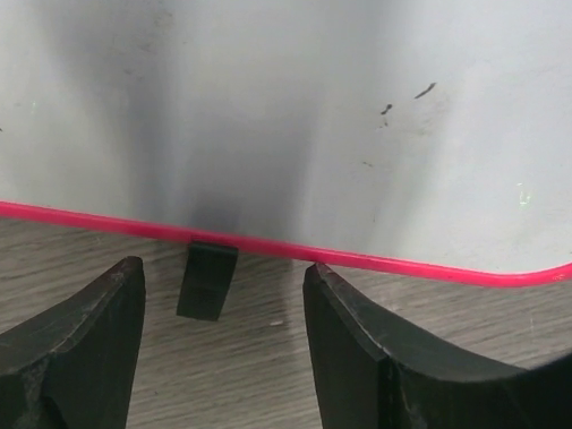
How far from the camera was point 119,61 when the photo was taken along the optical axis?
107mm

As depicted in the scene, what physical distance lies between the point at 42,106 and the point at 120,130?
0.063ft

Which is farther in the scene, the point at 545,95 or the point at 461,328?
the point at 461,328

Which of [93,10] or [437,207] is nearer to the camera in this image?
[93,10]

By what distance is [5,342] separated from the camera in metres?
0.083

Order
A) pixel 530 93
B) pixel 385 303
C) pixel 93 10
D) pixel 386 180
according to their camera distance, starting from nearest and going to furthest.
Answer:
pixel 93 10, pixel 530 93, pixel 386 180, pixel 385 303

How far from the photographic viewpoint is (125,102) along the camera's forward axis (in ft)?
0.375

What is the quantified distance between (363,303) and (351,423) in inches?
1.03

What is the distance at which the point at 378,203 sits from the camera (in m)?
0.147

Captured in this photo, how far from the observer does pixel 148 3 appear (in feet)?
0.326

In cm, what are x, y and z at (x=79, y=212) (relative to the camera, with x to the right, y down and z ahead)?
(-6.1, -0.1, 14.0)

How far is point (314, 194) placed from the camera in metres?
0.141

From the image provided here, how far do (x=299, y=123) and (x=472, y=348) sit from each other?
11.2 centimetres

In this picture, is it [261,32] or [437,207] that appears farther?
[437,207]

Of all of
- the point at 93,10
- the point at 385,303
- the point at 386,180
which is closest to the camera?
the point at 93,10

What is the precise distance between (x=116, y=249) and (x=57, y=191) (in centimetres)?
3.3

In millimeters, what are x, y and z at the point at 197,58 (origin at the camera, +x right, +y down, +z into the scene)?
(-20, -35, 108)

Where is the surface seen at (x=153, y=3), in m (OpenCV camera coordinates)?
(-0.028, -0.044, 0.100)

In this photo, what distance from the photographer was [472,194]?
14.4 cm

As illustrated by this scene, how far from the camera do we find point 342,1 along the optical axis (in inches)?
4.02

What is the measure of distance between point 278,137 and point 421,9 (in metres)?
0.043

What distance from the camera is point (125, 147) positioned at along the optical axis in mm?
124

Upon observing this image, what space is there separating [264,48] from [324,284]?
0.190 feet
